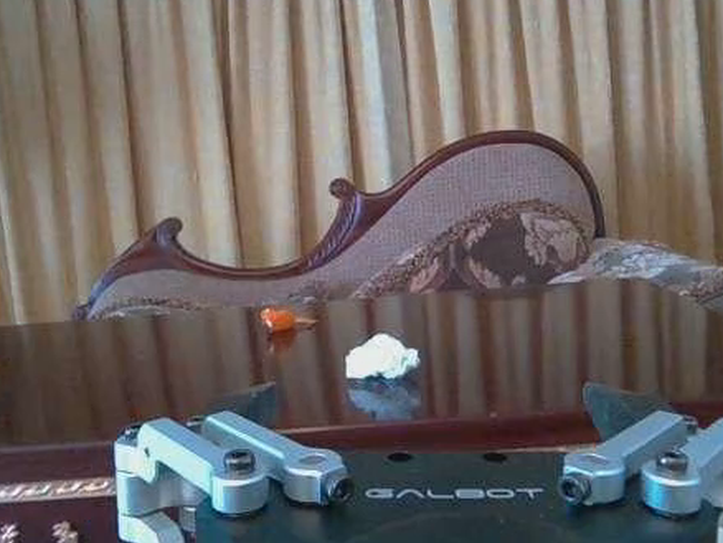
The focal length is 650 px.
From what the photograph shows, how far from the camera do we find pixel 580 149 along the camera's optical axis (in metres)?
2.500

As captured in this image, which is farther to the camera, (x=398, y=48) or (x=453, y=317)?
(x=398, y=48)

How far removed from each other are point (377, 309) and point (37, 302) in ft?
7.701

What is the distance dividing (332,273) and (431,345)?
1432 mm

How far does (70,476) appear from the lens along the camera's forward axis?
0.476m

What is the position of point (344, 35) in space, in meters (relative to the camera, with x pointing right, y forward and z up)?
(-0.065, 2.493, 0.921)

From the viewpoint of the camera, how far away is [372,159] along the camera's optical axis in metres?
2.527

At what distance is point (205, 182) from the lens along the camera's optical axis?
2.613m

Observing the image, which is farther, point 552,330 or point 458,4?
point 458,4

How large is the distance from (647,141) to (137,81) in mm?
2047

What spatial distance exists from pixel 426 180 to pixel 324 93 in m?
0.737

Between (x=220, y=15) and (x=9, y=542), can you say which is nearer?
(x=9, y=542)

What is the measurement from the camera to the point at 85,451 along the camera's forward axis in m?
0.472

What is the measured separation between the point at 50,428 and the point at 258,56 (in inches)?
89.10

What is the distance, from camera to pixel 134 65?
8.450ft

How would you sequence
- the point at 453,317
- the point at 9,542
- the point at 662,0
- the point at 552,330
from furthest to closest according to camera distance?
the point at 662,0 → the point at 453,317 → the point at 552,330 → the point at 9,542

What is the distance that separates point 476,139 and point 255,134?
0.994 meters

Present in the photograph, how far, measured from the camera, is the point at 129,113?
8.557ft

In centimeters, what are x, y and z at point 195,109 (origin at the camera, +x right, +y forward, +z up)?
(-65.2, 257.5, 64.2)

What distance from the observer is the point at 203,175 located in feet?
8.557

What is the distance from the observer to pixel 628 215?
254.3cm

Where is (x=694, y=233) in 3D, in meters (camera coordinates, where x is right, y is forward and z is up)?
(1.317, 2.471, 0.150)

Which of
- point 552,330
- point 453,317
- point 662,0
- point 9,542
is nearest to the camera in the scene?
point 9,542
